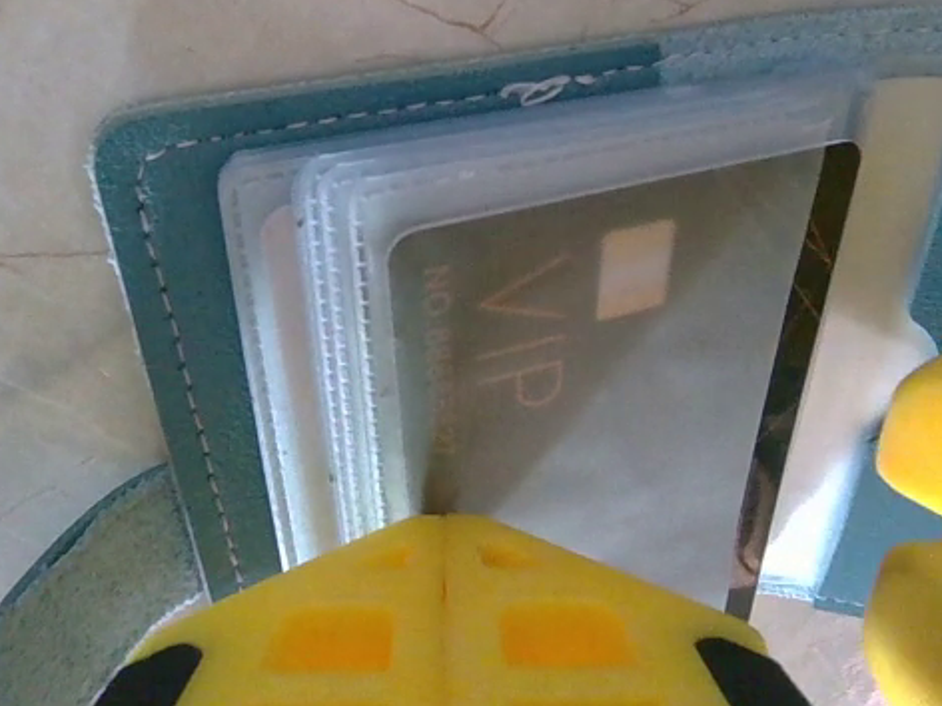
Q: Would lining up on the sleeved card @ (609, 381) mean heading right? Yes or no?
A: yes
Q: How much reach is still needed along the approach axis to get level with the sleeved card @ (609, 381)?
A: Looking down the gripper's axis, the fingertips are behind the sleeved card @ (609, 381) by 0.7 centimeters.
